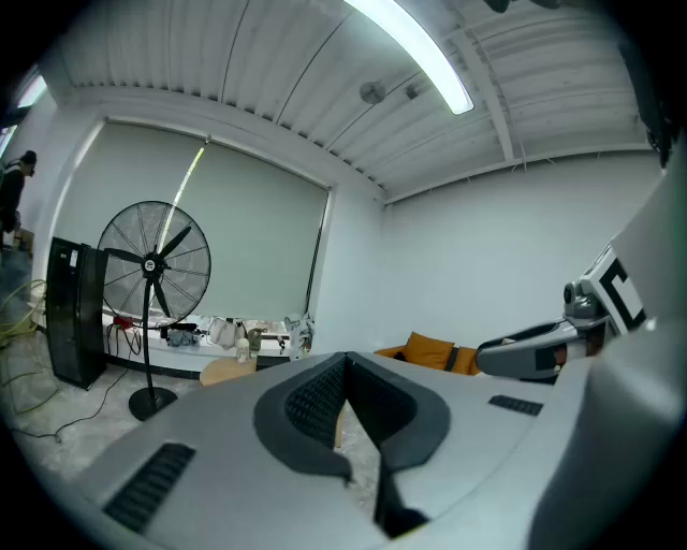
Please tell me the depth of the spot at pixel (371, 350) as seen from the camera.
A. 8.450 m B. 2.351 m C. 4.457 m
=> B.
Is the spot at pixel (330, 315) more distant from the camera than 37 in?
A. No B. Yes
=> B.
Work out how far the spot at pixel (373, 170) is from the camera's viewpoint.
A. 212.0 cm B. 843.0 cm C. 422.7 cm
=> A.
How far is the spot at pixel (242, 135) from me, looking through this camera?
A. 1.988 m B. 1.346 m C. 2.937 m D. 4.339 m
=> B.
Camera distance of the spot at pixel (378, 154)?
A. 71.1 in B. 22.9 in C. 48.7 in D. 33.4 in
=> A.
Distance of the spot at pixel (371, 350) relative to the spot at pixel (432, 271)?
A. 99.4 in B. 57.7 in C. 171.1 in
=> B.
